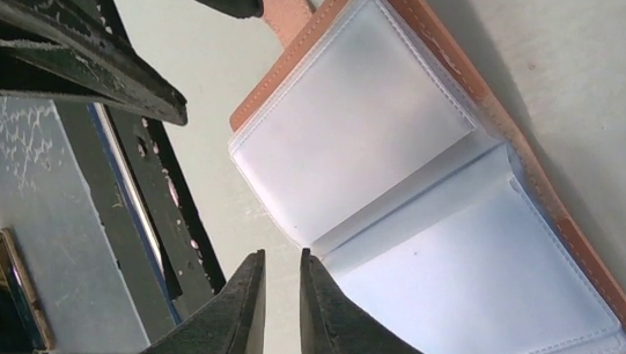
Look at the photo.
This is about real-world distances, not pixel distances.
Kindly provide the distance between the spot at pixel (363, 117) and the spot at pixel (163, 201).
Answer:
18 cm
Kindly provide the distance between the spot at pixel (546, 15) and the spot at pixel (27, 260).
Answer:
62 cm
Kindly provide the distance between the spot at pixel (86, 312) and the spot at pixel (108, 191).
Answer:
18 cm
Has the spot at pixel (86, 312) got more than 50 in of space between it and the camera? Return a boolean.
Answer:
false
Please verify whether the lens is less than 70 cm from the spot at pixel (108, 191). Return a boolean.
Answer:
true
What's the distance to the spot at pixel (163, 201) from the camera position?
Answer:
31 cm
